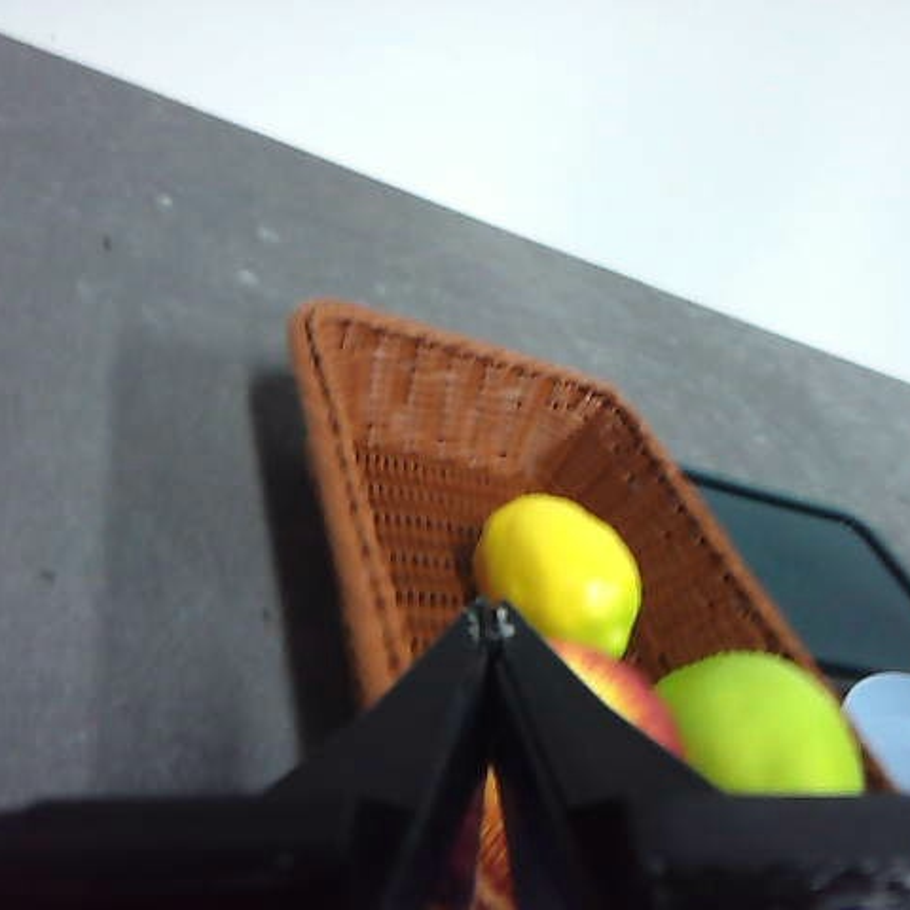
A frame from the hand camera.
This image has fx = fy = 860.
[request] Sliding the green apple seen at <759, 727> away from the lemon seen at <562, 571>? Push it left or right, as the camera sees it?
[reply] right
[request] Seen from the camera, does reaching the green apple seen at <759, 727> from its right put the hand between the lemon seen at <562, 571> and the green apple seen at <759, 727>?
[reply] no
[request] If the photo is trimmed a little at a time from the top, which of the green apple seen at <759, 727> or the lemon seen at <562, 571> gets cut off first?
[reply] the lemon
